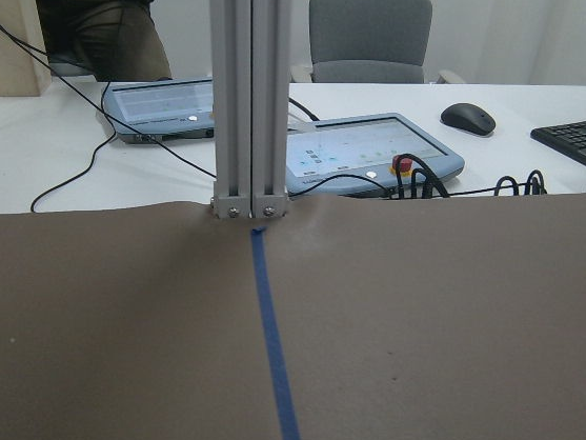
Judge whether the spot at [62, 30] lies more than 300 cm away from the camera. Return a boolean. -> false
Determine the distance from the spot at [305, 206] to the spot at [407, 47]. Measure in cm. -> about 131 cm
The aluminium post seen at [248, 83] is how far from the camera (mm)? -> about 405 mm
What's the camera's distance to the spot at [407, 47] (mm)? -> about 1603 mm
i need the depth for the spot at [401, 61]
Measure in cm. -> about 162 cm
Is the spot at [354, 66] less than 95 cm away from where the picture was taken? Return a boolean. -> false
